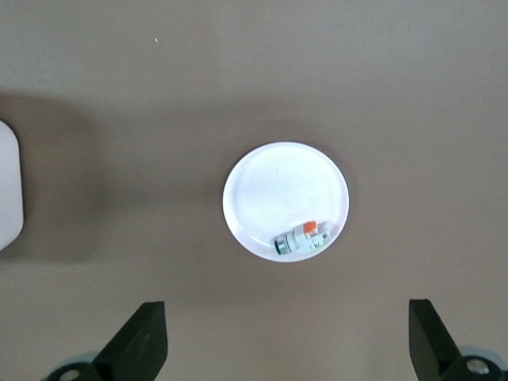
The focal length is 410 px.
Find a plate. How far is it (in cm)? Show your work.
Location: (285, 185)
Edge pixels: (223, 202), (348, 202)
Span in the image = 348 - 223 = 125 px
Real span ≈ 18.4 cm
Distance from the camera = focal length * real span / span in the image = 410 * 18.4 / 125 = 60.4 cm
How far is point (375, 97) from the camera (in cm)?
59.4
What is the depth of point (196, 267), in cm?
64.3
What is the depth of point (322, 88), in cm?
58.9
